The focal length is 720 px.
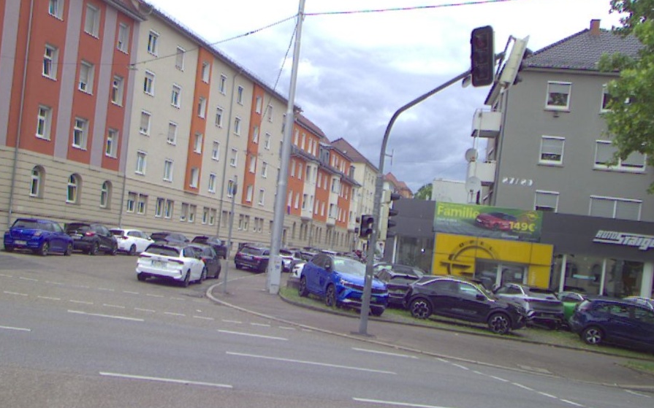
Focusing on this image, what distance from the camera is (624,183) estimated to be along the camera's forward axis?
39.4 metres

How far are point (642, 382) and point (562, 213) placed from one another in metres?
22.2

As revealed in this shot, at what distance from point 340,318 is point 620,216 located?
77.2ft

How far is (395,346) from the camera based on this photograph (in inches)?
685

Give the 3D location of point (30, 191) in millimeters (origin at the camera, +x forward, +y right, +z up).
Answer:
(38855, -16544, 704)

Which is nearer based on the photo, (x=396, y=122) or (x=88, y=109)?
(x=396, y=122)

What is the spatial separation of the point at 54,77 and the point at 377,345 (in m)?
30.4

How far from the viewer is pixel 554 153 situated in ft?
131

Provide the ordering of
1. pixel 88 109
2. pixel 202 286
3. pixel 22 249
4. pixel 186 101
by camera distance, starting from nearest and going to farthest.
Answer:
1. pixel 202 286
2. pixel 22 249
3. pixel 88 109
4. pixel 186 101

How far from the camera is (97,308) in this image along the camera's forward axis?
49.3 ft

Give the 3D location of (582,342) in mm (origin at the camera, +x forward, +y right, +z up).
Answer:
(25707, 8727, -4656)

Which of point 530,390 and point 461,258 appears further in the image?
point 461,258

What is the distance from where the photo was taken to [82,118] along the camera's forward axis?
42.9 meters

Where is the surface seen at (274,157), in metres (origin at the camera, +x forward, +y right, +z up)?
(74.23, -5.53, 4.57)

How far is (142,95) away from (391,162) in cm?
3373

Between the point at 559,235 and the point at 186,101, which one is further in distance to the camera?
the point at 186,101

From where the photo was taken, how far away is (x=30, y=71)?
126 ft

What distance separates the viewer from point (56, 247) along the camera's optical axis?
97.7ft

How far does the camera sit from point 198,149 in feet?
189

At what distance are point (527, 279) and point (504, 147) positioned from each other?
304 inches

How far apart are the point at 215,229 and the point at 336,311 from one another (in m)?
40.9

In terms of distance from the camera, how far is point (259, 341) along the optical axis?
45.5 ft

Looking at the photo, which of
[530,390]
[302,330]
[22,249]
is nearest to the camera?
[530,390]
